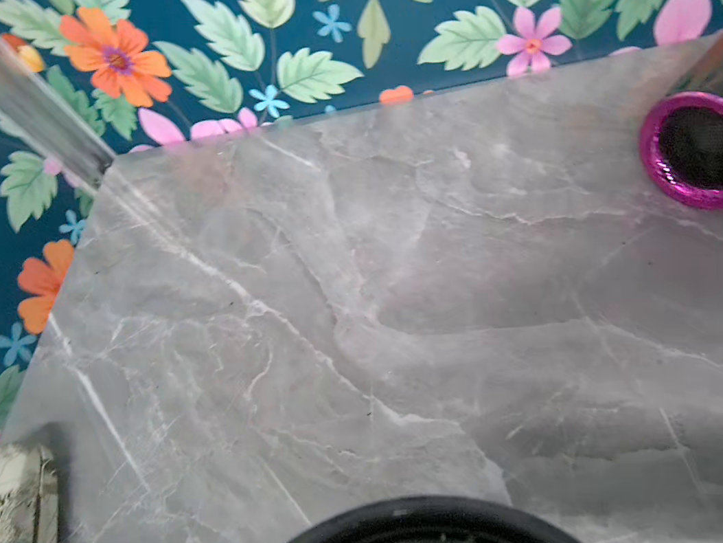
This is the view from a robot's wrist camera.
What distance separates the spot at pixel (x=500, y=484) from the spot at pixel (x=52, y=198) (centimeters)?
Approx. 52.4 cm

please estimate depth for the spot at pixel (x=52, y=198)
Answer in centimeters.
Approx. 54.7 cm

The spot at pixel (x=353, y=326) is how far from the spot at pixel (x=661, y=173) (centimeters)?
Approx. 22.8 cm

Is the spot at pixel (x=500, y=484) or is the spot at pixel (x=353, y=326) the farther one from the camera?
The spot at pixel (x=353, y=326)

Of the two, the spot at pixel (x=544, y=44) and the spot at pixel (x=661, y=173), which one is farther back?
The spot at pixel (x=544, y=44)

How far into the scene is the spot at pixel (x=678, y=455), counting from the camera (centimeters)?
Approx. 20.8 cm

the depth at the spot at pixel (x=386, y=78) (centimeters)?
Approx. 44.4 cm

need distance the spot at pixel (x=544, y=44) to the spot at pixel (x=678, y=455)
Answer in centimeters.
Approx. 32.9 cm

